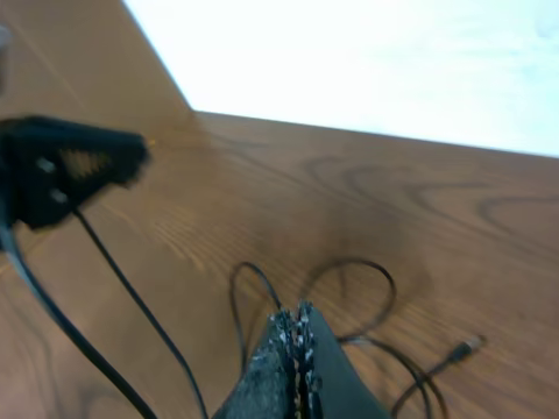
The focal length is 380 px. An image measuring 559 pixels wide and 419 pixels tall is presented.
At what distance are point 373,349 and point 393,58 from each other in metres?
0.37

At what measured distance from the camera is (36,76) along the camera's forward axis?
78.6cm

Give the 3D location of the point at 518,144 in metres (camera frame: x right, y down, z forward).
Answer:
(0.306, -0.083, 0.478)

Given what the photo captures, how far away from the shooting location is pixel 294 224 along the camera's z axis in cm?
56.2

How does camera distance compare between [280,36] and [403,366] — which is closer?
[403,366]

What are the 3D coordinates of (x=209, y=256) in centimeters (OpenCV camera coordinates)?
(-10.9, 7.3, 58.8)

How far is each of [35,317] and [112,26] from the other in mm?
633

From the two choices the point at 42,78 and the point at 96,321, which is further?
the point at 42,78

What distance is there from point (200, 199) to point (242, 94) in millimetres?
260

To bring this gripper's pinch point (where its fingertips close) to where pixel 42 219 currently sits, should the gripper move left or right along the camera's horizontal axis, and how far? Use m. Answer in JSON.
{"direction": "left", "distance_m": 0.153}

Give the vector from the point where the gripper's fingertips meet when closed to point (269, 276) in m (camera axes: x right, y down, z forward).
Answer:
(-0.014, 0.056, 0.417)

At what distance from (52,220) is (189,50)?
2.233ft

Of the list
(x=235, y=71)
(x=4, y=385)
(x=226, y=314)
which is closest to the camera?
(x=226, y=314)

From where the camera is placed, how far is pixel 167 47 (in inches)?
34.53

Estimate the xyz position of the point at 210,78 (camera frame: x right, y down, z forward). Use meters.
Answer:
(-0.156, -0.296, 0.851)

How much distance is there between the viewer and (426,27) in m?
0.45

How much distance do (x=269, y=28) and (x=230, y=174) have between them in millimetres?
268

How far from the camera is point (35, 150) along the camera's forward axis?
0.23 m

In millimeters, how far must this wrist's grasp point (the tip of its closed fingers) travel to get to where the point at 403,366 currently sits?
317

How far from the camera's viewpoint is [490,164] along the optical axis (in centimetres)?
48.9

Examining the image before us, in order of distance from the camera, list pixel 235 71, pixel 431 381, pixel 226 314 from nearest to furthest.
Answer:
1. pixel 431 381
2. pixel 226 314
3. pixel 235 71

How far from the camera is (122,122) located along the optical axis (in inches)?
36.43

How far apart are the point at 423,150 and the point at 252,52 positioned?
356mm

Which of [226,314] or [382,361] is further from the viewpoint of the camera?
[226,314]

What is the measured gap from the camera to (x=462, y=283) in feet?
1.30

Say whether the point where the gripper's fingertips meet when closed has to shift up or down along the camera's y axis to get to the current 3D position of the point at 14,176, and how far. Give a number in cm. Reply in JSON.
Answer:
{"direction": "up", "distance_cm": 5.4}

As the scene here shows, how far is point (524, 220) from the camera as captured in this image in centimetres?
41.7
